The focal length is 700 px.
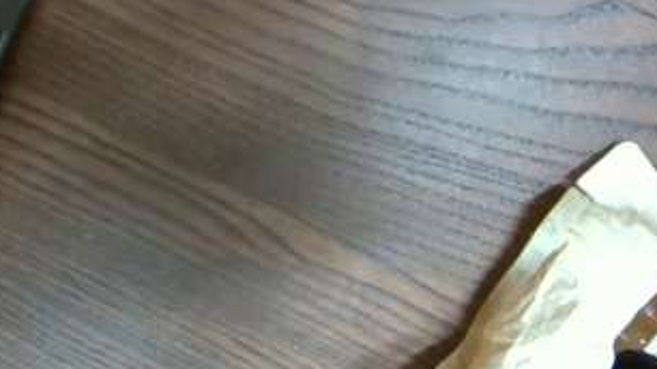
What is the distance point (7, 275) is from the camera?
0.271 meters

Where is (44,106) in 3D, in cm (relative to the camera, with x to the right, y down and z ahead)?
(-11.1, -3.0, 25.8)

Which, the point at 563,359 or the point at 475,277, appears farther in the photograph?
the point at 475,277

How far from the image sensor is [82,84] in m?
0.258

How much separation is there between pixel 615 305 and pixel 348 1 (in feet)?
0.463

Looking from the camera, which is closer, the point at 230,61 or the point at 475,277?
the point at 230,61

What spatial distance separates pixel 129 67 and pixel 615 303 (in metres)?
0.192

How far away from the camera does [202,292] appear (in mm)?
277

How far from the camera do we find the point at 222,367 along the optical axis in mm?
284

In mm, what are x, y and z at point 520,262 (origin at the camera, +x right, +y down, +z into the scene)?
(68, 28, 268)

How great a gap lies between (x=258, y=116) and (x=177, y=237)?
0.058m

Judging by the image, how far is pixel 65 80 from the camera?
10.12 inches

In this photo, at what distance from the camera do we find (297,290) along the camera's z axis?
28.0 centimetres

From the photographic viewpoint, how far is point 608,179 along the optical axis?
273mm

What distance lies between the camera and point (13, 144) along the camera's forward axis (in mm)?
261

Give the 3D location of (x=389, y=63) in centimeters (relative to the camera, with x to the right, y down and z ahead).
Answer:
(2.2, -4.5, 26.4)

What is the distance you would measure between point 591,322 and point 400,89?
10.4cm

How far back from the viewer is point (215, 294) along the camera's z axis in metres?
0.278

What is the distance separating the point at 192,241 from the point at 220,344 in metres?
0.044

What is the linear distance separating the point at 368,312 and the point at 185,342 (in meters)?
0.074
